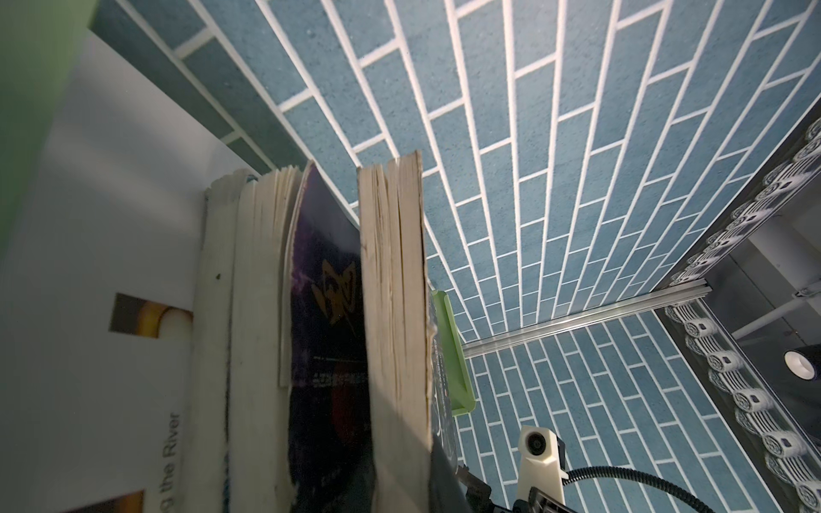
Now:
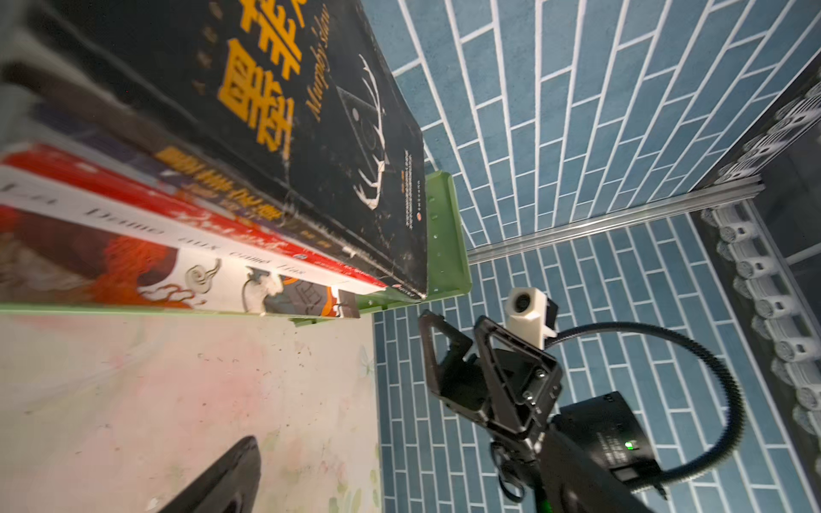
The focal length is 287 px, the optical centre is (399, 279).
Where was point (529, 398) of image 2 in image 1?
out of view
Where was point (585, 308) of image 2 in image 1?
[579, 403]
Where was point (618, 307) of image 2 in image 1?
[610, 402]
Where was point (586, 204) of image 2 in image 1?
[564, 305]
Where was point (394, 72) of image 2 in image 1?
hidden
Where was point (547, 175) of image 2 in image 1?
[529, 286]
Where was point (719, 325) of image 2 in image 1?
[706, 419]
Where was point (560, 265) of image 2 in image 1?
[549, 359]
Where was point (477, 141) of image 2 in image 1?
[468, 266]
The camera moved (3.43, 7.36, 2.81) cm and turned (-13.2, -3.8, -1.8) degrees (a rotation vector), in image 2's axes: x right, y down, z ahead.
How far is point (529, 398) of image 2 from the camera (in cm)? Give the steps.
Match in image 1: out of view, so can't triangulate
Depth ≈ 20.1 cm
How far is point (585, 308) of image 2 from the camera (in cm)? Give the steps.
Match in image 1: (579, 403)
Lens distortion: small, but non-square pixels can throw off triangulation
Depth ≈ 72.0 cm
